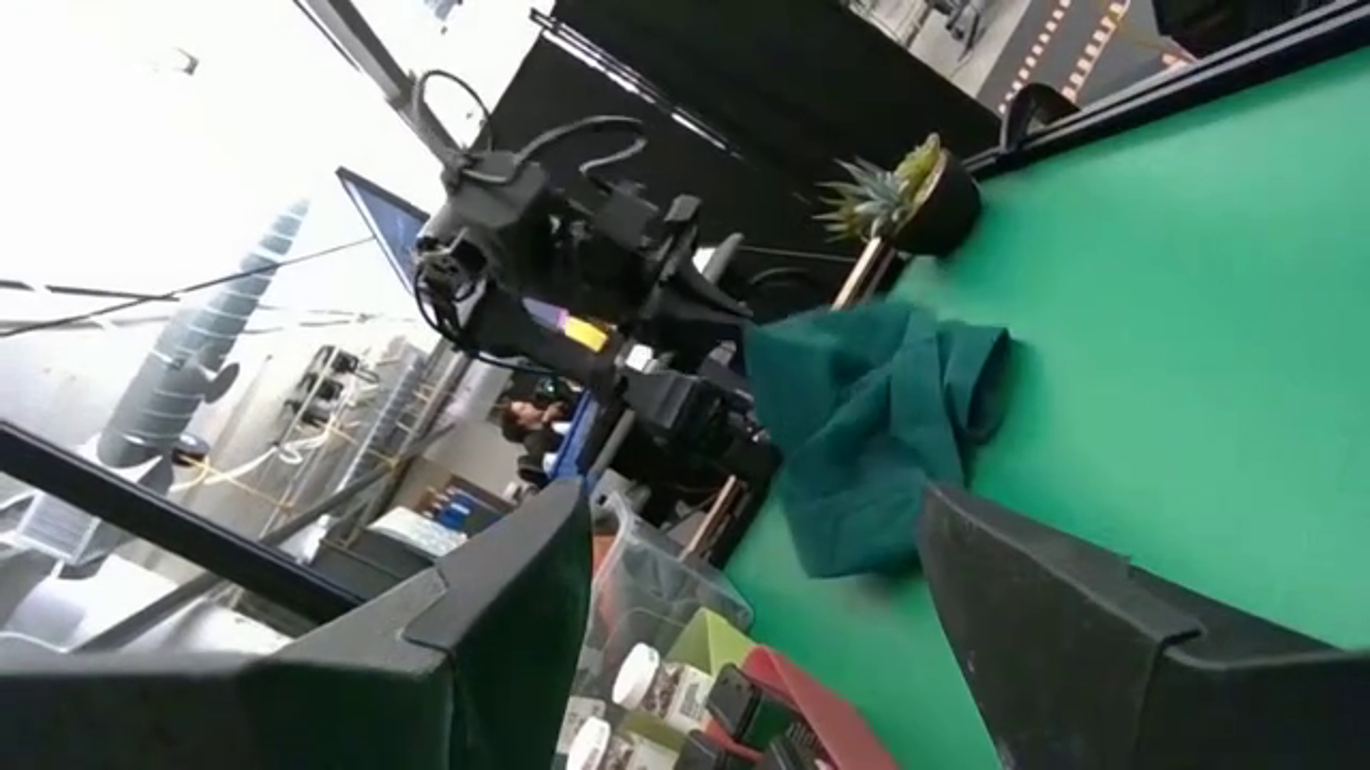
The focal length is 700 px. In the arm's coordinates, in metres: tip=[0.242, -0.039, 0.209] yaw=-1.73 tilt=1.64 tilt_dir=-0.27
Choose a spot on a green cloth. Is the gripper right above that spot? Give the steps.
Green cloth: pixel (878, 396)
Where the gripper would land: below the image
Gap right in the image ≈ 0.000 m
Gap up in the image ≈ 0.403 m
Image right, in the arm's axes = (cos(yaw), sin(yaw)) = (cos(-1.73), sin(-1.73)) = (-0.159, -0.987)
Image up, in the arm's axes = (-sin(yaw), cos(yaw)) = (0.987, -0.159)
Move = gap right · image right + gap up · image up = 0.000 · (-0.159, -0.987) + 0.403 · (0.987, -0.159) = (0.398, -0.064) m
New position = tip + move = (0.242, -0.039) + (0.398, -0.064) = (0.640, -0.103) m
Distance to move = √(0.398² + (-0.064)²) = 0.403 m
Lined up (within 0.02 m)? 0.403 ≥ 0.02, so no
